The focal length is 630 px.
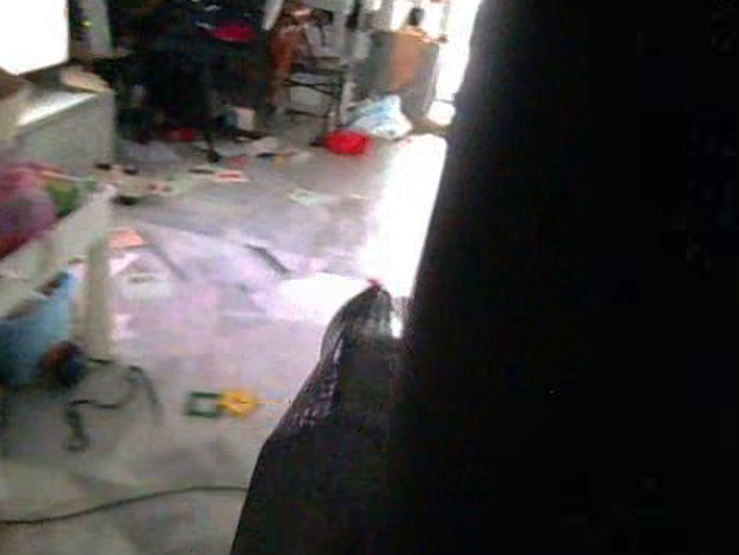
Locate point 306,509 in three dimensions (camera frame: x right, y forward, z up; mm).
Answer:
(-6, 62, -22)

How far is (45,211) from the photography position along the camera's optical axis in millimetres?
1010

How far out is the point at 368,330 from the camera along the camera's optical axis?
0.244 ft

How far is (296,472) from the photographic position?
0.064 m

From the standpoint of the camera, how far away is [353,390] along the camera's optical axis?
0.219 feet

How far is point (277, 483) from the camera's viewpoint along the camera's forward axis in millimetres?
65

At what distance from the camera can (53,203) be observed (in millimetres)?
1042

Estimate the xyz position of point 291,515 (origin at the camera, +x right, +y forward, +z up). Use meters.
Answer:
(-0.008, 0.062, -0.023)

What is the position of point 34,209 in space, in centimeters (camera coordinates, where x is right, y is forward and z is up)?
(-51.2, 98.5, 10.5)

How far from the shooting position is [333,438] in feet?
0.211

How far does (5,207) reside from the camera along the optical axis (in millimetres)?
936

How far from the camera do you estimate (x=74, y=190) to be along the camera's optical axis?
1146 mm
